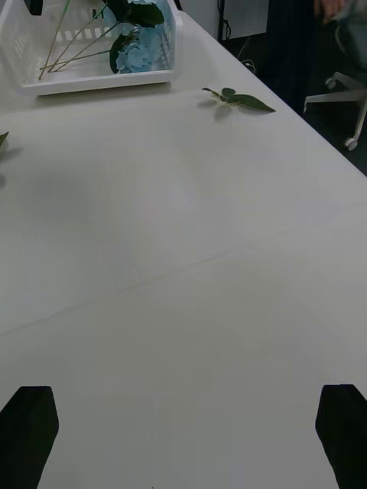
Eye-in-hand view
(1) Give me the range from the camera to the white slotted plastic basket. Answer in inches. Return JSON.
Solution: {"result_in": 26.9}
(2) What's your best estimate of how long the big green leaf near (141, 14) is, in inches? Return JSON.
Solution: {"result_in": 3.0}
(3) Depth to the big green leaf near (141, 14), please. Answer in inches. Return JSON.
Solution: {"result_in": 25.1}
